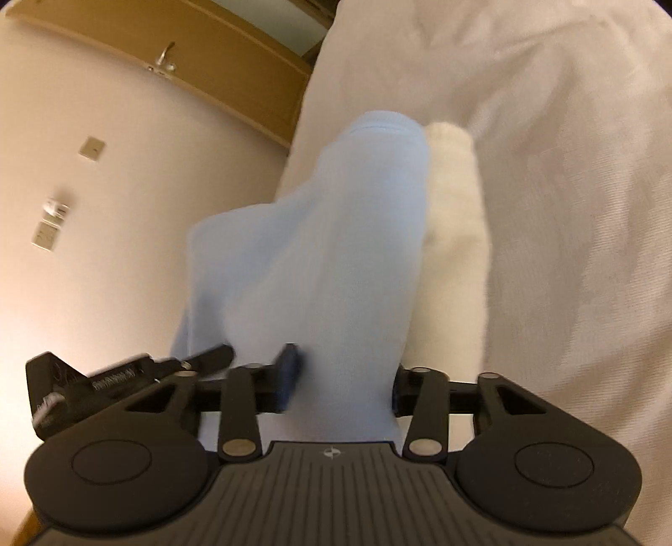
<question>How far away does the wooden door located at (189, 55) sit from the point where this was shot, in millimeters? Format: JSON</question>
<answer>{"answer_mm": 1100}</answer>
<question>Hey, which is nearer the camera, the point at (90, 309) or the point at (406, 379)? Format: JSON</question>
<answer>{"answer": "point at (406, 379)"}</answer>
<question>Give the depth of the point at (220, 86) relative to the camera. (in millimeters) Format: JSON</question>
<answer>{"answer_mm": 1235}</answer>
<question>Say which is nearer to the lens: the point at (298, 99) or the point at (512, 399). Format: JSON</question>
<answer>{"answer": "point at (512, 399)"}</answer>
